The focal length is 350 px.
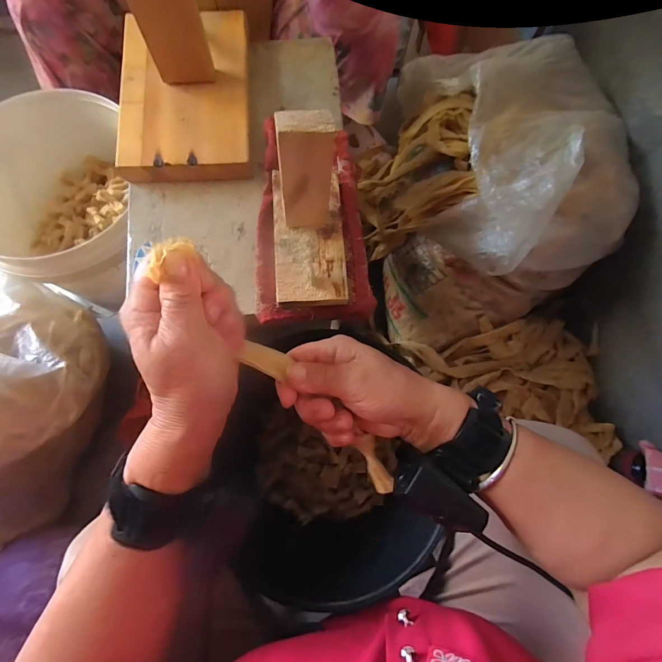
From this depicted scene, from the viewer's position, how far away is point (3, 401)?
433mm

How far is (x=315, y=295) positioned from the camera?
0.340 meters

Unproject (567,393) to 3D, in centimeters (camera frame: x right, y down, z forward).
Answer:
(42.3, 11.2, 62.9)

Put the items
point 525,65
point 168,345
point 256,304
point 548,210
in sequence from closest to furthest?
1. point 168,345
2. point 256,304
3. point 548,210
4. point 525,65

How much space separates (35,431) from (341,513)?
462 mm

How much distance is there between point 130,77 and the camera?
0.379 m

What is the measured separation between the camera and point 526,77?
497 millimetres

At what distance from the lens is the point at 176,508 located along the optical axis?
0.224 m

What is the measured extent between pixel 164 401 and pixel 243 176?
274 mm

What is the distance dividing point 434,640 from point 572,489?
13.3 centimetres

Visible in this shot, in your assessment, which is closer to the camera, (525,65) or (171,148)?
(171,148)

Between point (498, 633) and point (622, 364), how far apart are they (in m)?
0.513

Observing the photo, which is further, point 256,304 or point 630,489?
point 256,304

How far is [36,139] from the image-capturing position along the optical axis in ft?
1.817

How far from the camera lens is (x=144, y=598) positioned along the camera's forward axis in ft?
0.720

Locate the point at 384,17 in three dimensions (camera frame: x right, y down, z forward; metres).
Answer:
(0.070, -0.414, 0.464)

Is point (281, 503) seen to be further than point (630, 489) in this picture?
Yes

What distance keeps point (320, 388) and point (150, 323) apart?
11.5cm

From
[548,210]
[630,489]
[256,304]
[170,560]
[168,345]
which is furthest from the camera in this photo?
[548,210]

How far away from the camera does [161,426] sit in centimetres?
20.7

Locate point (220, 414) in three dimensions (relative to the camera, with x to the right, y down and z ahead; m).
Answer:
(-0.067, 0.051, 0.215)

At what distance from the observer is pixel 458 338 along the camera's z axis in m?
0.638

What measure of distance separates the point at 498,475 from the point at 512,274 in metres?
0.380
